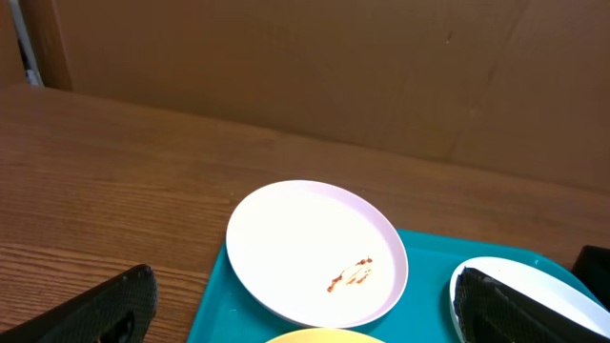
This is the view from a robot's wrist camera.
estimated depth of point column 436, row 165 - 0.614 m
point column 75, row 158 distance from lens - 0.406 m
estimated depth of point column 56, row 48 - 0.567 m
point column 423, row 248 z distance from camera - 0.380 m
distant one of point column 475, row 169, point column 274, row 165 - Point column 475, row 169
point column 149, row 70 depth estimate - 0.578 m
